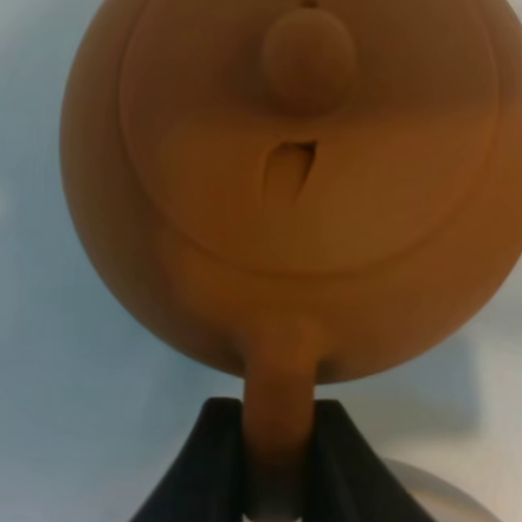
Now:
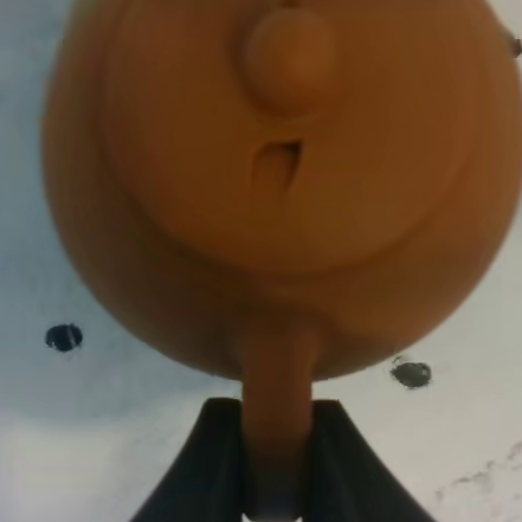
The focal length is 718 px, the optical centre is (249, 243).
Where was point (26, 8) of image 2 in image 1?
out of view
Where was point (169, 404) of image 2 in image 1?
out of view
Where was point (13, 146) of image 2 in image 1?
out of view
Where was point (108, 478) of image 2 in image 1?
out of view
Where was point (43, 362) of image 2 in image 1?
out of view
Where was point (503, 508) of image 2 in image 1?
out of view
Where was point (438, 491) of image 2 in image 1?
out of view
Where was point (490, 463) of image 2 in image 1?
out of view
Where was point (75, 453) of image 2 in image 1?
out of view
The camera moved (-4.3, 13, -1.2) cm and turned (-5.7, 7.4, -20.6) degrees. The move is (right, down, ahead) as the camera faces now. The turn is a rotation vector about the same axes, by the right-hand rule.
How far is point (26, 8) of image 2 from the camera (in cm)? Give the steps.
In image 1: out of view, so can't triangulate
Estimated depth ≈ 18.1 cm
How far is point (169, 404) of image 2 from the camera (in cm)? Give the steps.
In image 1: out of view, so can't triangulate
Estimated depth ≈ 18.2 cm
